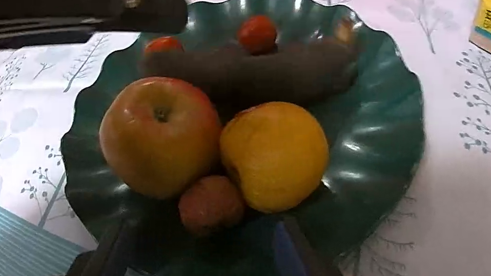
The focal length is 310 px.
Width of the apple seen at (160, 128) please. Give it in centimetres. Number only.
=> 6.1
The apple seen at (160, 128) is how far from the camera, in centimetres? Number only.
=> 14.7
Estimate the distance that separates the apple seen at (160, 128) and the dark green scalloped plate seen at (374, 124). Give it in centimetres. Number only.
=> 12.5
